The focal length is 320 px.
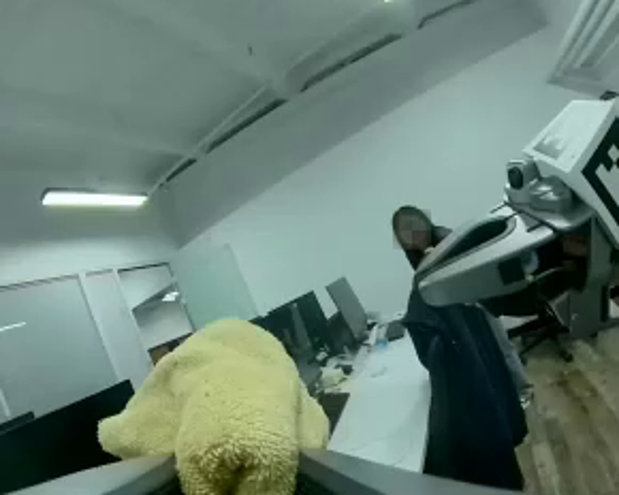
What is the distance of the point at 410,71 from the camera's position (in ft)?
11.808

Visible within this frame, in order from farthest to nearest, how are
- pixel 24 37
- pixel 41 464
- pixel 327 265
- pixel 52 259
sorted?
1. pixel 327 265
2. pixel 52 259
3. pixel 24 37
4. pixel 41 464

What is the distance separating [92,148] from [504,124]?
4.510 m

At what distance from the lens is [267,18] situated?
2669mm

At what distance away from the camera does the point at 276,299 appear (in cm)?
405.3

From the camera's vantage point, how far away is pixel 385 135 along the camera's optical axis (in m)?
3.702

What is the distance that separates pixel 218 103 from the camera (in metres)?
3.698

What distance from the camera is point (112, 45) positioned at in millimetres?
2165

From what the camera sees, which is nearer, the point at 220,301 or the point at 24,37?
the point at 24,37

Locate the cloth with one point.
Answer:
(229,451)

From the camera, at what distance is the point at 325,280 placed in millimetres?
3885

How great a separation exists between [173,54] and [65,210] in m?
2.164

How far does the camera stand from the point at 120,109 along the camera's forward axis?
2885 mm

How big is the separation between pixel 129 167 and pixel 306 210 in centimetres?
243.4

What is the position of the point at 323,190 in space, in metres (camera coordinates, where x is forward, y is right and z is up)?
(3.917, 0.172, 0.673)

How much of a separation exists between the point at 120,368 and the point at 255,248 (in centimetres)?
223.4

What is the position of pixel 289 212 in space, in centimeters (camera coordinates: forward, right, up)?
(403.6, -24.3, 44.0)

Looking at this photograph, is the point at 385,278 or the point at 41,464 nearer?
the point at 41,464
